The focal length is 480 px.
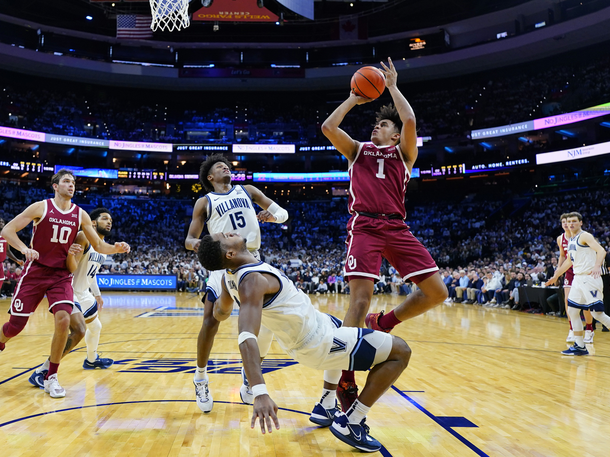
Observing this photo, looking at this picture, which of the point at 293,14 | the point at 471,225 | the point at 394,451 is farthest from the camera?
the point at 471,225

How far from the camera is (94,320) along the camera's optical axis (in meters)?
5.87

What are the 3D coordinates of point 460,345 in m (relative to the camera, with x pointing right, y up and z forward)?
(2.56, -1.94, 7.95)

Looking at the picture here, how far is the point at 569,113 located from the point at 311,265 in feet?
56.3

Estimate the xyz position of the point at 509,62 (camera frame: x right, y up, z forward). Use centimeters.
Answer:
(1387, 1130, 3275)

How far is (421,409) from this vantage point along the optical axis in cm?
406

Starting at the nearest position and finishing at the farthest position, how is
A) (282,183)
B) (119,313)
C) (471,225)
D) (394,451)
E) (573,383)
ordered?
(394,451), (573,383), (119,313), (471,225), (282,183)

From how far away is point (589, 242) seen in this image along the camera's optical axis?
6978mm

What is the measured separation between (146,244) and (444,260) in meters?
19.7

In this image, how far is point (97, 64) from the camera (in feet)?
113

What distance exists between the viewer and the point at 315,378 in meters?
5.43

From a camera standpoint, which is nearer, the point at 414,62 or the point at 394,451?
the point at 394,451

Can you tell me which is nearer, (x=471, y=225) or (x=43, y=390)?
(x=43, y=390)

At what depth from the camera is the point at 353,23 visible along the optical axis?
34.2 m

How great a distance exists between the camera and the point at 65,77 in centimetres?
3623

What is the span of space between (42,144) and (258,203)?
36.8 metres

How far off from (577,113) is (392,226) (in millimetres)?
28171

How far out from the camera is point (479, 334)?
31.0ft

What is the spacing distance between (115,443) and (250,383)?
1.33 m

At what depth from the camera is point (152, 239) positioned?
34.1 metres

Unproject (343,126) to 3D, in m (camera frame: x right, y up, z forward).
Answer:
(3.10, 8.20, 38.74)

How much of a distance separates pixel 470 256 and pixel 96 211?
982 inches

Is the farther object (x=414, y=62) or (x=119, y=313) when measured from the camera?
(x=414, y=62)
